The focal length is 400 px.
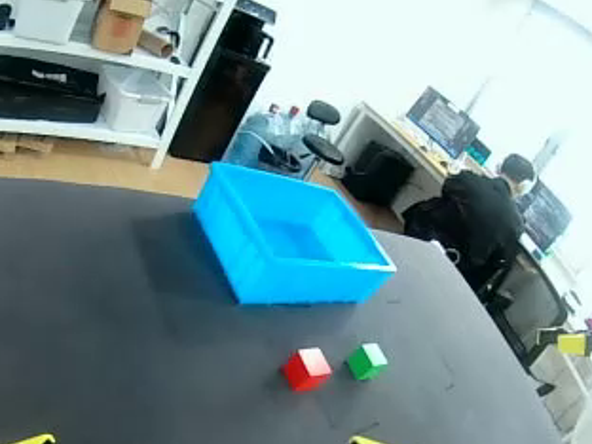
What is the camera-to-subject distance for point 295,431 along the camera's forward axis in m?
0.315

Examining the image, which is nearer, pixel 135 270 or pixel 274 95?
pixel 135 270

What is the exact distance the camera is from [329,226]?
24.03 inches

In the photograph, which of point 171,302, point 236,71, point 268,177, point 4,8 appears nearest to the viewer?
point 171,302

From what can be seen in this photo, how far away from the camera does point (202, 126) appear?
2109 millimetres

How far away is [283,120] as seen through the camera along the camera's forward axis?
246.0cm

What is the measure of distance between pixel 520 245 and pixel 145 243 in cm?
204.5

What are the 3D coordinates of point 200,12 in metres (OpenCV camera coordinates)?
(-0.438, -1.156, 1.916)

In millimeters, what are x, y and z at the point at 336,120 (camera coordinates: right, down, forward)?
(290, -678, 2615)

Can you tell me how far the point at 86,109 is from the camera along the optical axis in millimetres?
1620

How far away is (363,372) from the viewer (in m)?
0.416

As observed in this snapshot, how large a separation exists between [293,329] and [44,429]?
280 millimetres

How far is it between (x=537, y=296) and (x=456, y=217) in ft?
3.663

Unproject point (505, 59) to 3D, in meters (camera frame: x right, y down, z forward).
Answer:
(2.127, -1.650, 3.326)

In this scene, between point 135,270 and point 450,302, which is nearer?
point 135,270

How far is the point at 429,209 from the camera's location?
2.064 metres

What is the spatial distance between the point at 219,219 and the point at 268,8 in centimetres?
199.5

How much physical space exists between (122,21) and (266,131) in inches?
44.34

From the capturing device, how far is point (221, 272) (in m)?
0.433

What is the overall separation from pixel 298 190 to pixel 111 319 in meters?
0.336

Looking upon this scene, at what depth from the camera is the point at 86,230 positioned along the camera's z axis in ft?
1.205

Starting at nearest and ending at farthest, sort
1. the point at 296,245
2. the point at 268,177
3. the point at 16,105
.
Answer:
the point at 268,177 → the point at 296,245 → the point at 16,105

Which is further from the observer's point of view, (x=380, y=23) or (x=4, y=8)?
(x=380, y=23)
